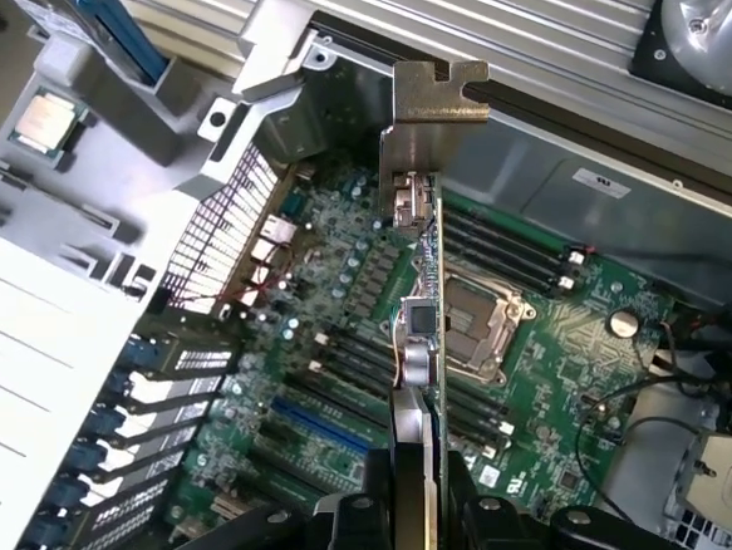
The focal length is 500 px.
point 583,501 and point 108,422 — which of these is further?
point 583,501

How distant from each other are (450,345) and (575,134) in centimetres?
18.5

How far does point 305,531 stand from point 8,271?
462 mm

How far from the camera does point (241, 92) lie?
26.1 cm

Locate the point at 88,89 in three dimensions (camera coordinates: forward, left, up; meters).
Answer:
(0.307, 0.171, 0.114)

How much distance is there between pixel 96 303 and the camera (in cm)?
42.4

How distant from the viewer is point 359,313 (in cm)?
37.8

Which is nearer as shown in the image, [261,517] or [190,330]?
[261,517]

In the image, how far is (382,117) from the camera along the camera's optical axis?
1.069ft

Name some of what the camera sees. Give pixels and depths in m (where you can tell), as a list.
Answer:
- loose CPU (39, 124): 0.426 m
- gpu (425, 295)

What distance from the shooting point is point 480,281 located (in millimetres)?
378

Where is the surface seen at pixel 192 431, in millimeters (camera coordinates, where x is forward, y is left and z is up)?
(370, 130, -117)

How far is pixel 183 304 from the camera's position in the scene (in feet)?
1.029

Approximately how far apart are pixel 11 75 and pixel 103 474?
19.91 inches

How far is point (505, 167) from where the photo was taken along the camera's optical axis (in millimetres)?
307

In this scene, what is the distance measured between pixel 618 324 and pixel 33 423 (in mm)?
477

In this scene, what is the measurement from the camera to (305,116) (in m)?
0.297

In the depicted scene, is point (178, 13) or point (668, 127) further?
point (178, 13)
